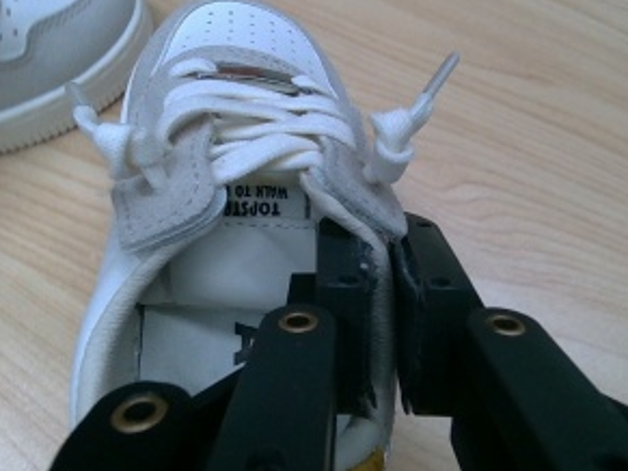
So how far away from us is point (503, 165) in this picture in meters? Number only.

0.184

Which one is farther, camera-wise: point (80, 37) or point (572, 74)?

point (572, 74)

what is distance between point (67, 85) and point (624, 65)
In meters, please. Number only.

0.235

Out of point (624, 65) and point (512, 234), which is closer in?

point (512, 234)

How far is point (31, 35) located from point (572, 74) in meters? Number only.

0.216

